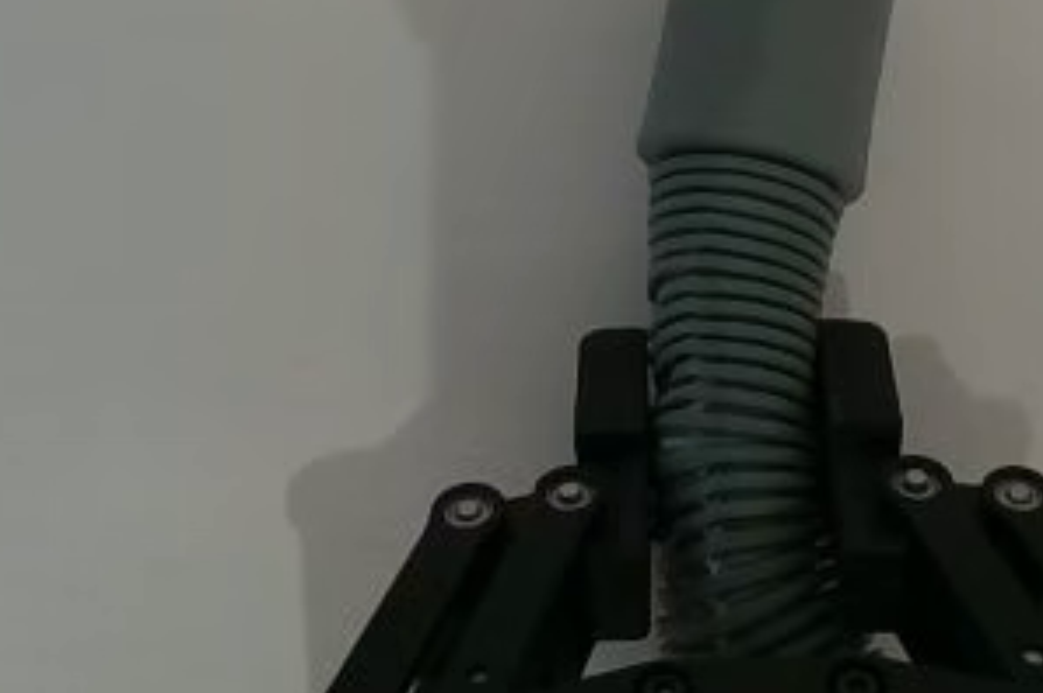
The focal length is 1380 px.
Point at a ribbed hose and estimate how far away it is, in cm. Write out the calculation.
Location: (740, 225)
Edge pixels: (656, 402), (813, 402)
Size in the image = 813 - 656 = 157 px
Real size ~ 1.9 cm
Distance from the camera = focal length * real size / size in the image = 1380 * 1.9 / 157 = 16.7 cm
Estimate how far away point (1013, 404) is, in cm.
18.9
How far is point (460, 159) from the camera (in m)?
0.191
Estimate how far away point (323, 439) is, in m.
0.182
